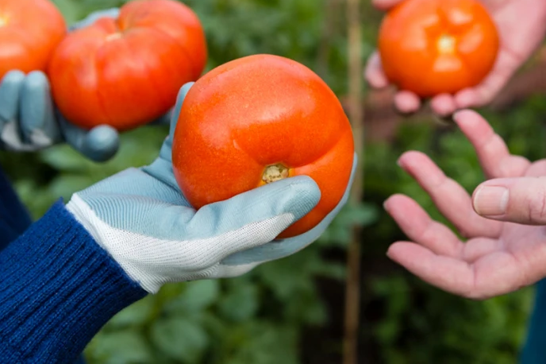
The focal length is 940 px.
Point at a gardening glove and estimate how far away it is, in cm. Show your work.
Location: (188, 230)
Edges: (78, 220), (328, 222)
Apparent size = sqrt((328 - 78)**2 + (222 - 220)**2) = 250 px
True size ~ 14.0 cm
Distance = focal length * true size / apparent size = 940 * 14.0 / 250 = 52.6 cm
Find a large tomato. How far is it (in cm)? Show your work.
Location: (262, 133)
Edges: (175, 129), (353, 141)
Apparent size = sqrt((353 - 175)**2 + (141 - 129)**2) = 178 px
True size ~ 10.4 cm
Distance = focal length * true size / apparent size = 940 * 10.4 / 178 = 54.9 cm
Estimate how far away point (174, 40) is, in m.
0.692
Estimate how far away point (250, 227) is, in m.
0.522
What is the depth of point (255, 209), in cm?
52.5
